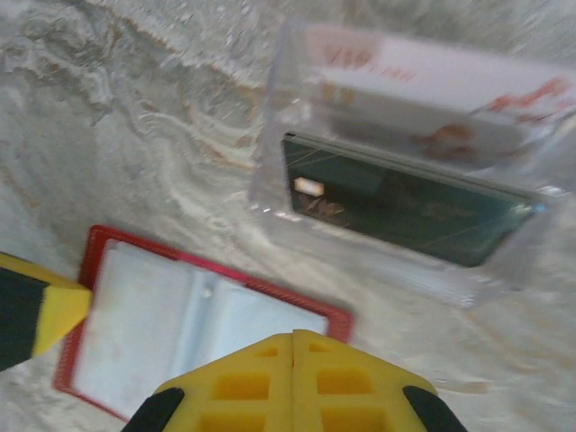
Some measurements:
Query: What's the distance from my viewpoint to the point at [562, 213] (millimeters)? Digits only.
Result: 151
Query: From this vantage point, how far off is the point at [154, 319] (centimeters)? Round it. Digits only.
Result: 19
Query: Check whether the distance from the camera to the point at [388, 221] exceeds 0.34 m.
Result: No.
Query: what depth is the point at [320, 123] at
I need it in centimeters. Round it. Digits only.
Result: 18
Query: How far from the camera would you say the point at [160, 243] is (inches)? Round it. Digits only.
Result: 8
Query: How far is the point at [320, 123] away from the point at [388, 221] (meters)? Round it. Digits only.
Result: 0.06
